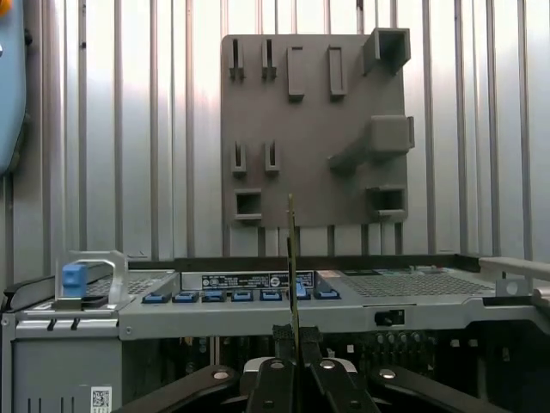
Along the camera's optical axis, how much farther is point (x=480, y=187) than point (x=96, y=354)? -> roughly 18.7 cm
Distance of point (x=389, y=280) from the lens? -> roughly 31.2 cm
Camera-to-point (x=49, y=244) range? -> roughly 37.1 cm
